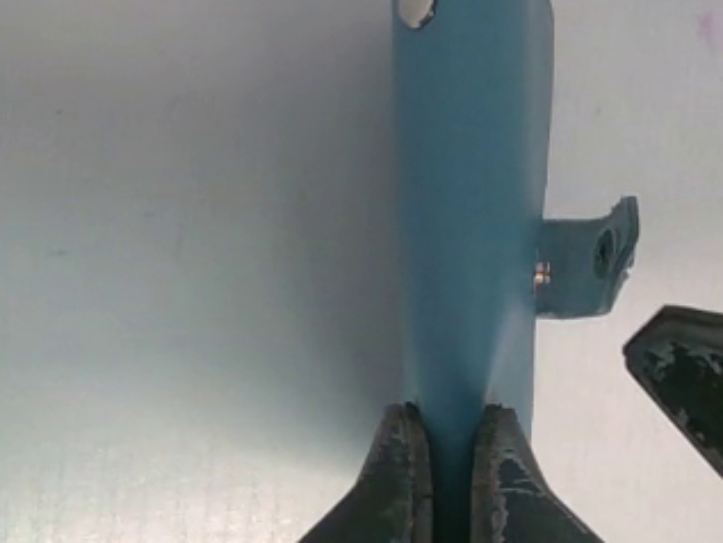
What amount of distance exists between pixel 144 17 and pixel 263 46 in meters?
0.021

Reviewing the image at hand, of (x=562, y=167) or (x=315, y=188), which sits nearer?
(x=315, y=188)

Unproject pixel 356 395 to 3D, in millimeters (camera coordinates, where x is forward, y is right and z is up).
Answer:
(194, 0, -25)

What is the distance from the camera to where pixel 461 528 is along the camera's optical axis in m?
0.096

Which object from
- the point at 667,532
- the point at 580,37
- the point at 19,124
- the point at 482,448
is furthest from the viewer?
the point at 667,532

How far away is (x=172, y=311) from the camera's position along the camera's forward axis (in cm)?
17.1

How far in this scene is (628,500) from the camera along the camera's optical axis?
0.798ft

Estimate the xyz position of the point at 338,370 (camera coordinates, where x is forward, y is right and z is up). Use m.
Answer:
(0.191, -0.004, -0.019)

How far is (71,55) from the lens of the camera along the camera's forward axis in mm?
158

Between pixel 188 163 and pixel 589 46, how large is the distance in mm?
100

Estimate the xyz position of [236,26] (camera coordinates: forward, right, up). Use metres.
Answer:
(0.173, -0.021, 0.042)

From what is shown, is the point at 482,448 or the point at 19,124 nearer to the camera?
the point at 482,448

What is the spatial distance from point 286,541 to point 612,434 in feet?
0.302

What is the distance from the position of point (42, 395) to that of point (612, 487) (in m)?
0.143

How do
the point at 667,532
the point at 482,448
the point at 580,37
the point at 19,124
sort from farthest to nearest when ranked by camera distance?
the point at 667,532, the point at 580,37, the point at 19,124, the point at 482,448

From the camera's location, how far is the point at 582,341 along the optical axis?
0.228 meters

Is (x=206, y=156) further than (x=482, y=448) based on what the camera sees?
Yes

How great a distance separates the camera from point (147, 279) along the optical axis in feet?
0.553

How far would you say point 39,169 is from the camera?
15.7 centimetres

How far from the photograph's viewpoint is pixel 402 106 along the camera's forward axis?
0.140 meters

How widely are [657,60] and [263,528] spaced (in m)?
0.142

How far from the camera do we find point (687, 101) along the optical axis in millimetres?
240

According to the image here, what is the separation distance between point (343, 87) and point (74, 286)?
6.1 cm
